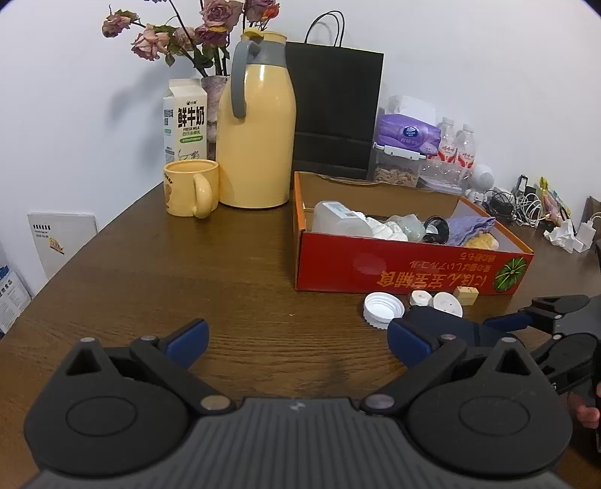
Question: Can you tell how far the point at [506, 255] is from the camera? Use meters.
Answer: roughly 0.28 m

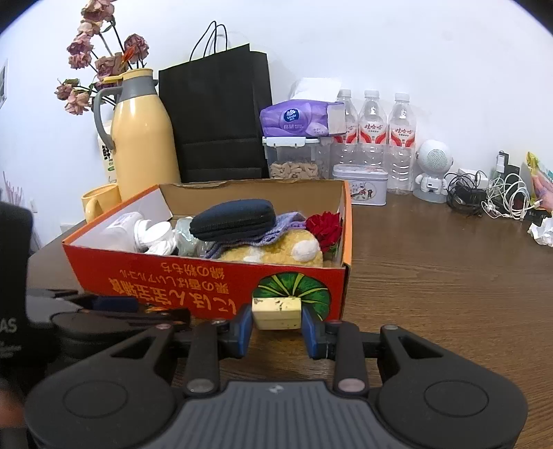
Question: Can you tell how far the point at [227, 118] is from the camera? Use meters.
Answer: roughly 0.47 m

